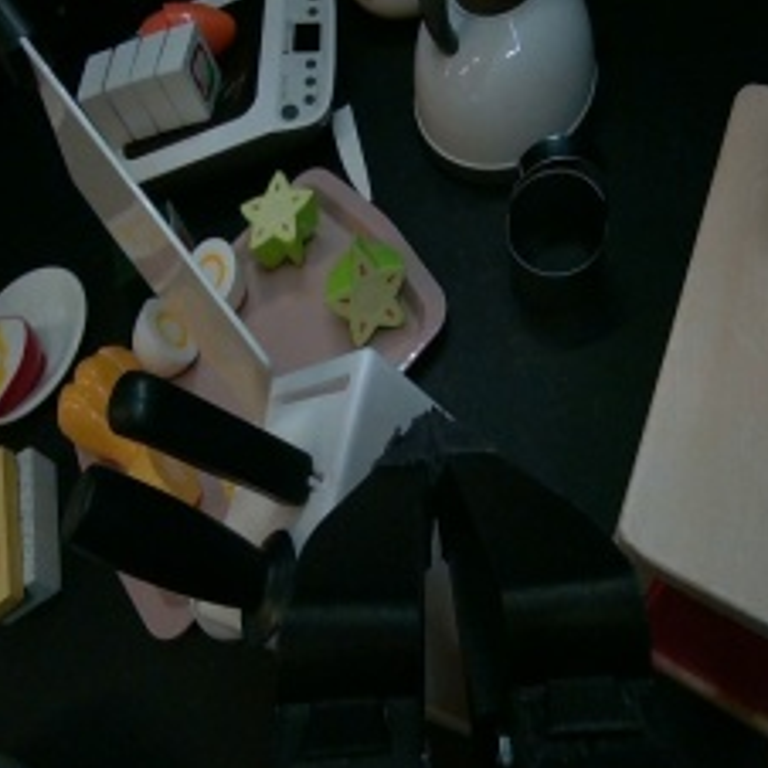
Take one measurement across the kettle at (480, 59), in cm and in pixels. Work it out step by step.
Real size ≈ 10.8 cm
Endpoints: (416, 59), (592, 59)
Size in the image = 592 - 416 = 176 px
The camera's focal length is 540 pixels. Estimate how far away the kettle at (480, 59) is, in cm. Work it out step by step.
Distance = focal length * real size / size in the image = 540 * 10.8 / 176 = 33.1 cm
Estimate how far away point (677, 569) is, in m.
0.15
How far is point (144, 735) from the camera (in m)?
0.27
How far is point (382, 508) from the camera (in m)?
0.10
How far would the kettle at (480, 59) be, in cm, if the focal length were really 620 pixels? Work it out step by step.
Distance = focal length * real size / size in the image = 620 * 10.8 / 176 = 38.0 cm
